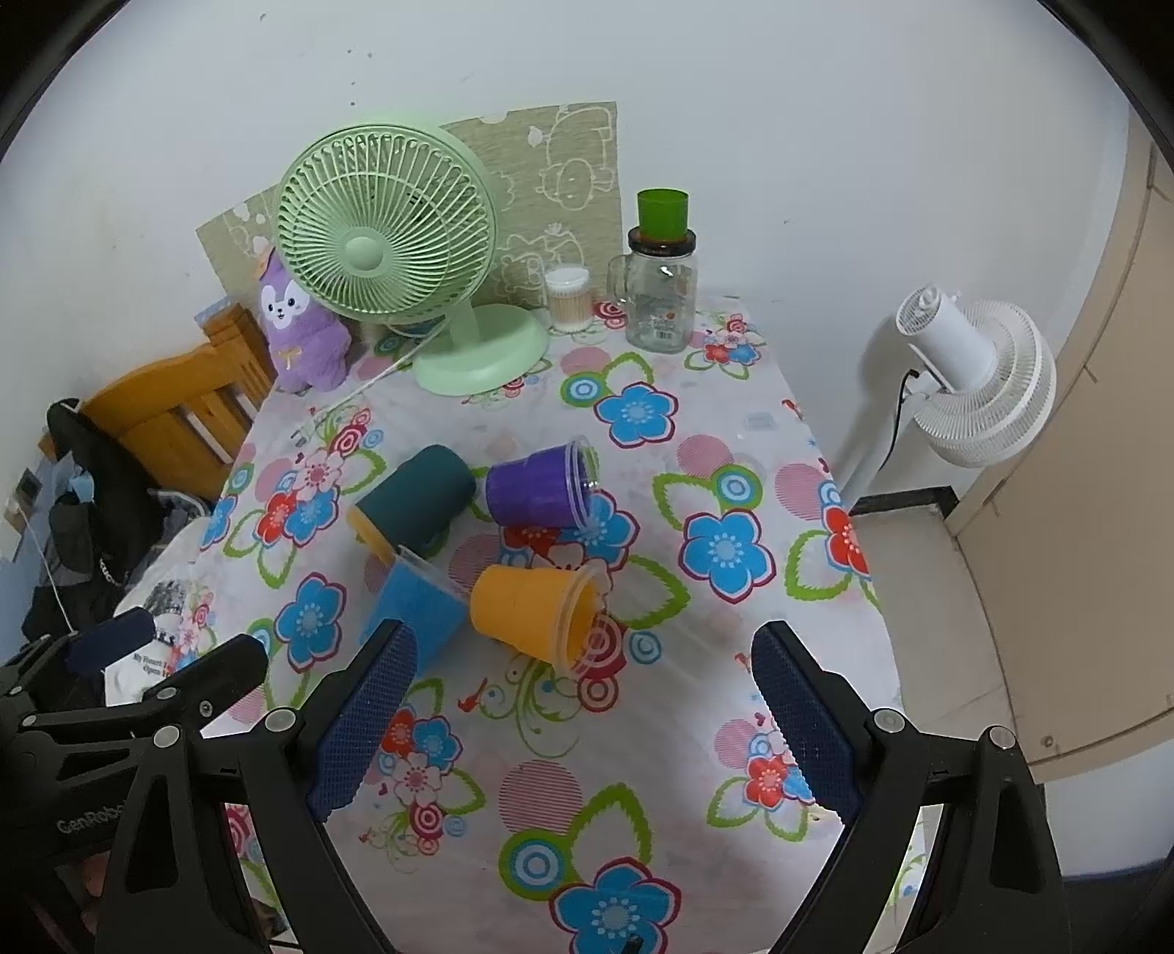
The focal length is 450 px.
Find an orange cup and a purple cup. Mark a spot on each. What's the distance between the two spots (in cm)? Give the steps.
Orange cup: pixel (532, 613), depth ≈ 27.9 cm
Purple cup: pixel (539, 495), depth ≈ 34.0 cm
Difference across the image ≈ 7.5 cm
Depth difference = 34.0 - 27.9 = 6.1 cm
Distance = √(difference across the image² + depth difference²) = √(7.5² + 6.1²) = 9.7 cm
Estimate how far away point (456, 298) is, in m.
0.39
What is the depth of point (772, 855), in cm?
21.8
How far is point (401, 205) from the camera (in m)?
0.27
